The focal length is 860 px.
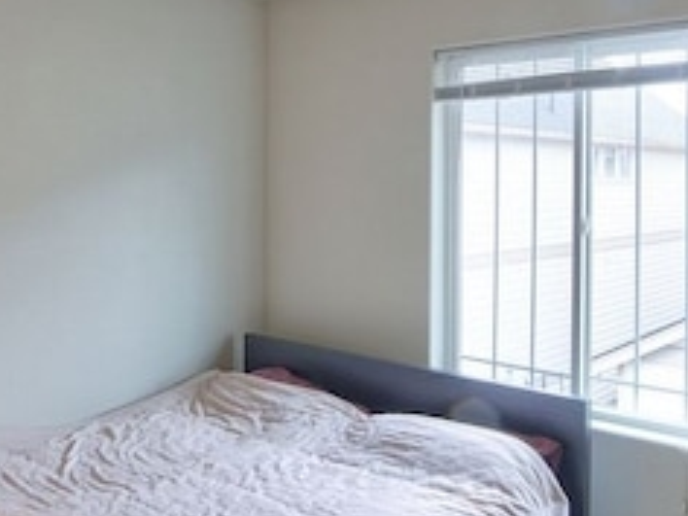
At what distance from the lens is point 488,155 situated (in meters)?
3.76

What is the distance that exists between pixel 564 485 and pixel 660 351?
0.63 m

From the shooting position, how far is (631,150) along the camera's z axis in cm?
342

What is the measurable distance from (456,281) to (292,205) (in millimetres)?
925

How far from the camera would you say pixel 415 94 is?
12.5 ft

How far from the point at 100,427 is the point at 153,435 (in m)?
0.23

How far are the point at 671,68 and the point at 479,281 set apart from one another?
116 cm

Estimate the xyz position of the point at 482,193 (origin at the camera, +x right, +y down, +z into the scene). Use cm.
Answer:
(58, -29, 380)

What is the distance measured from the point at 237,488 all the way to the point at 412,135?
1756mm

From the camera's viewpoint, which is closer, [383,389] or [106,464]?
[106,464]

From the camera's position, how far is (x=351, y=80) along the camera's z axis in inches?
158

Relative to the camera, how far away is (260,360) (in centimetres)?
418

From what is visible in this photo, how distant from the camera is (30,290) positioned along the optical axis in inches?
132

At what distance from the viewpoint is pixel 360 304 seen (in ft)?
13.4

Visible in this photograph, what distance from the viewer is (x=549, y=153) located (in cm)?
359

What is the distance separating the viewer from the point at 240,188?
4.28m

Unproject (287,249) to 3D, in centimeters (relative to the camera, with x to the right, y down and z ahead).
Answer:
(-30, -6, 436)

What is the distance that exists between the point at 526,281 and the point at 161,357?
5.39 ft

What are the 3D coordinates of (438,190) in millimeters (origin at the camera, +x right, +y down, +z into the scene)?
(395, -306, 3828)
